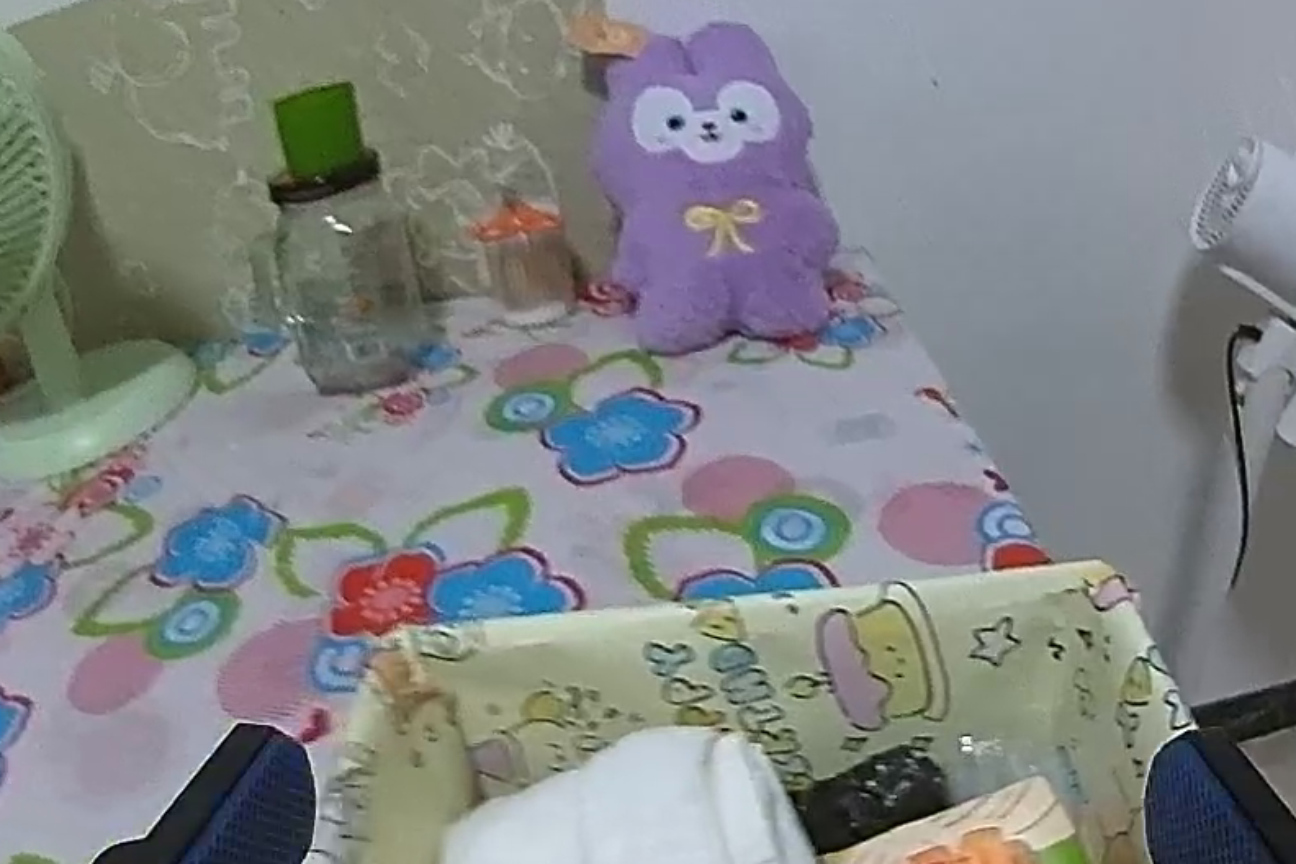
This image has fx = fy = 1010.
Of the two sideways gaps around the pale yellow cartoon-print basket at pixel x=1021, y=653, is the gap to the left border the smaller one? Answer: no
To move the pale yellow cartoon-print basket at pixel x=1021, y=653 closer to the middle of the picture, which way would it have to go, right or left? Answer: left
